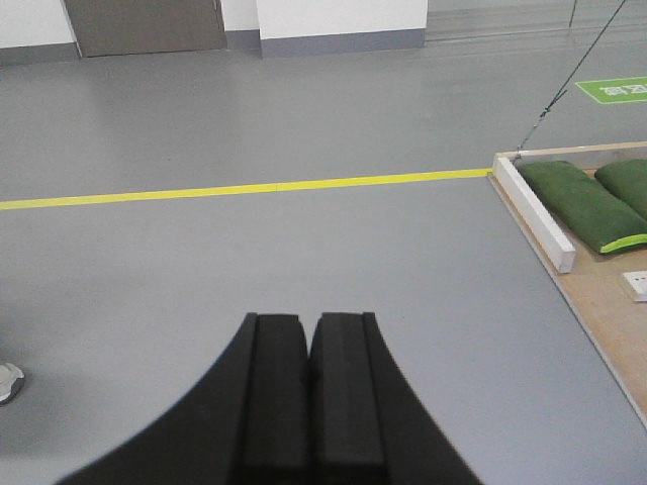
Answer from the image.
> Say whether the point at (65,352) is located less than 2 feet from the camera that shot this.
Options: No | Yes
No
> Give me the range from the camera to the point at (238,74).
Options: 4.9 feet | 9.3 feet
9.3 feet
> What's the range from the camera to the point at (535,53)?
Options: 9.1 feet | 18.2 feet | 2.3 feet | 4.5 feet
9.1 feet
